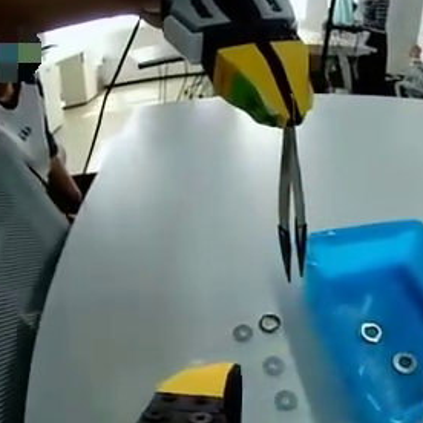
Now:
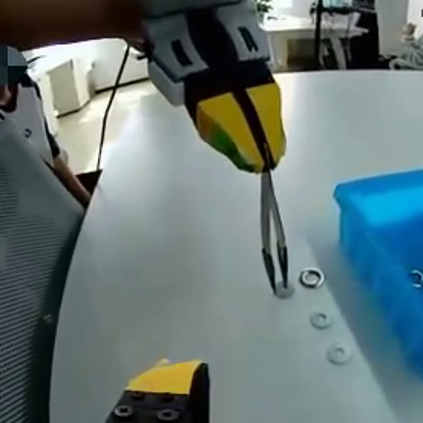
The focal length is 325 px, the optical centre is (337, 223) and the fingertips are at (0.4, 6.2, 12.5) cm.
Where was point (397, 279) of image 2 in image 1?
[351, 333]
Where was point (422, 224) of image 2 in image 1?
[388, 276]
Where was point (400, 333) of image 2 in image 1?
[349, 387]
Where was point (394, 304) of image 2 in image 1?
[346, 357]
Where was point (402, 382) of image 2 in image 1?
out of view
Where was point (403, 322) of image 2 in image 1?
[353, 377]
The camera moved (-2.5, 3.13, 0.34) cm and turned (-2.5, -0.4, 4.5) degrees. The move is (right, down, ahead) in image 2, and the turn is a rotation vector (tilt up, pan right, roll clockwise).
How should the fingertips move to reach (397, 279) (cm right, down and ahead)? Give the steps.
Match in image 1: (351, 333)
Lens distortion: too large to triangulate
Depth by eye: about 19.6 cm
Right of the camera = (x - centre x) * depth / focal length = (397 - 337) * 19.6 / 325 = 3.6 cm
Down from the camera = (y - centre y) * depth / focal length = (279 - 223) * 19.6 / 325 = 3.4 cm
Offset = (right, down, depth) - fingertips = (3.6, 3.4, 19.6) - (0.4, 6.2, 12.5) = (3.2, -2.8, 7.1) cm
Is that point where the fingertips would close? no
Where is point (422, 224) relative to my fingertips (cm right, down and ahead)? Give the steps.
Match in image 1: (388, 276)
Lens distortion: small
Corrected for the turn = (388, 276) rotated by (2.5, 0.4, -4.5) degrees = (393, 257)
Disparity in y = 257 - 224 = 33 px
Pixels from centre = 257 - 223 = 34 px
Depth = (focal length * move down - pixels from centre * move ahead) / disparity = (325 * 3.13 - 34 * 0.34) / 33 = (1017.25 - 11.56) / 33 = 1005.69 / 33 = 30.5 cm
Right of the camera: about 8.2 cm
Down from the camera: about 0.1 cm
Offset = (right, down, depth) - fingertips = (8.2, 0.1, 30.5) - (0.4, 6.2, 12.5) = (7.8, -6.1, 18.0) cm
Is that point where the fingertips would close? no
